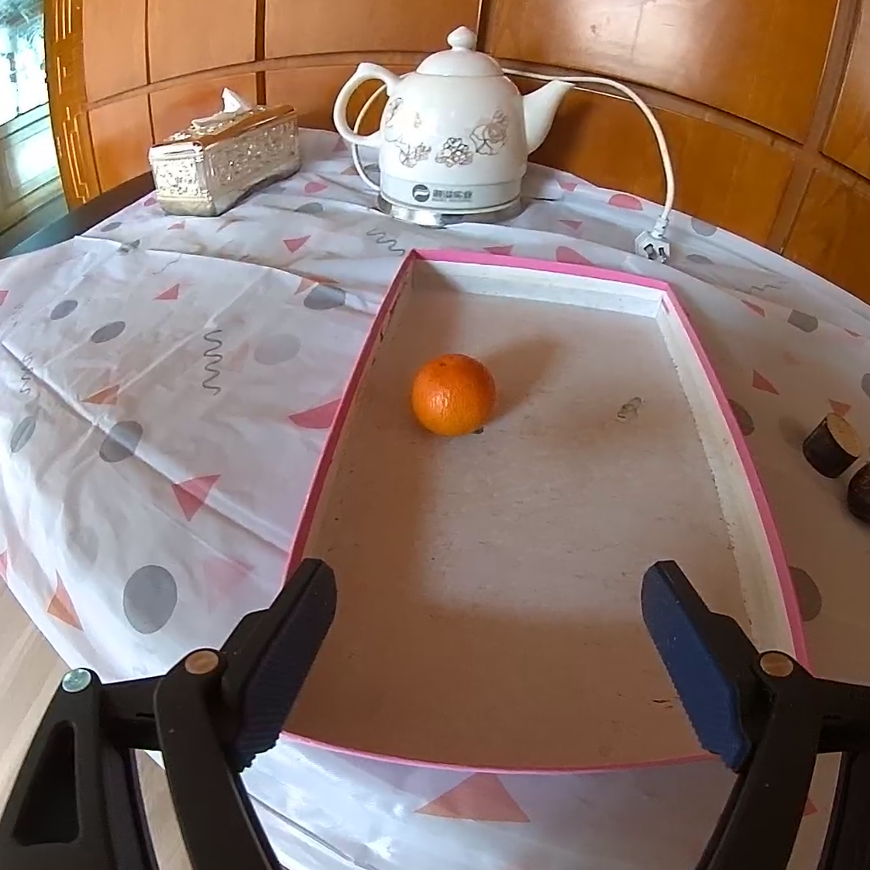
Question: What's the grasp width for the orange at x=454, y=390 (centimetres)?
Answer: 3.8 cm

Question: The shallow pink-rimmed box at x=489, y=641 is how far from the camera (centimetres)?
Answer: 16.3 cm

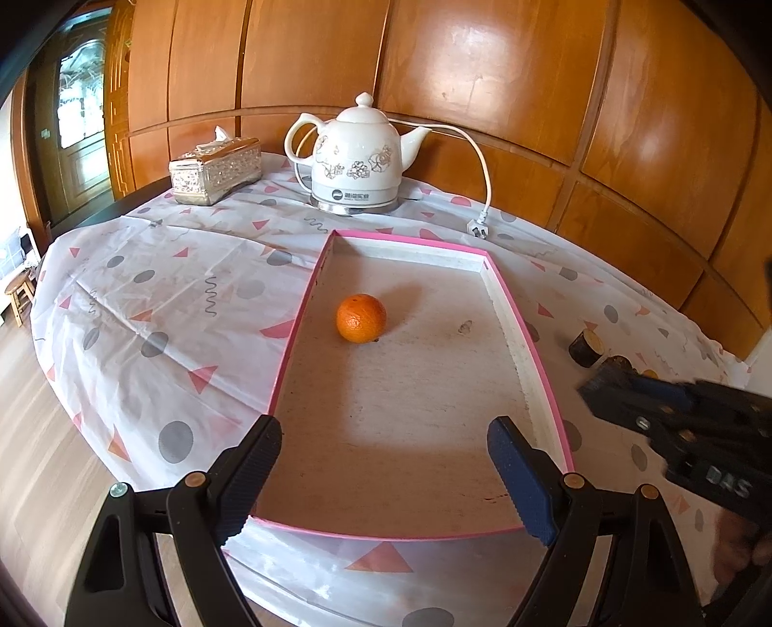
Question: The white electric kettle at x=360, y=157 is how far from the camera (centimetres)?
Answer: 36.8 cm

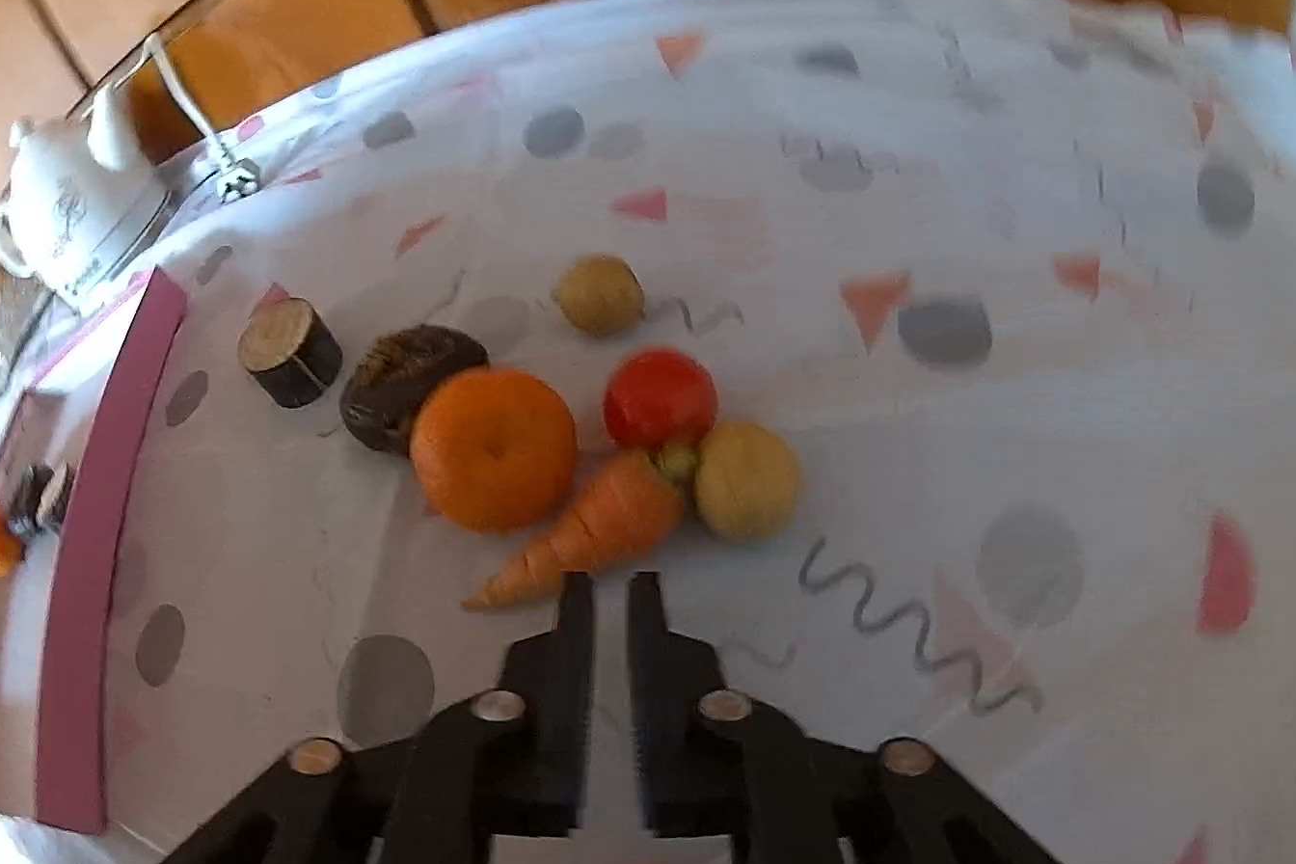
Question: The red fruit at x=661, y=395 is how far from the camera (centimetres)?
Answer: 13.7 cm

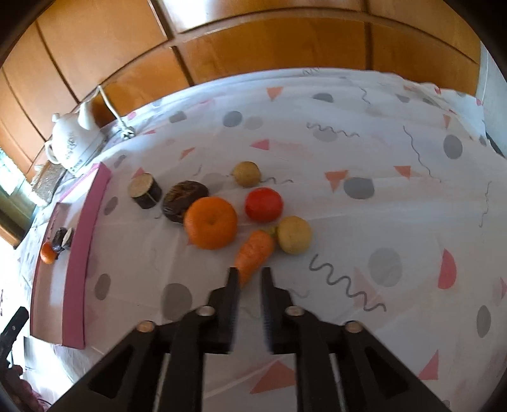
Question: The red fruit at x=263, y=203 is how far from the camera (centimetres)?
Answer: 14.9 cm

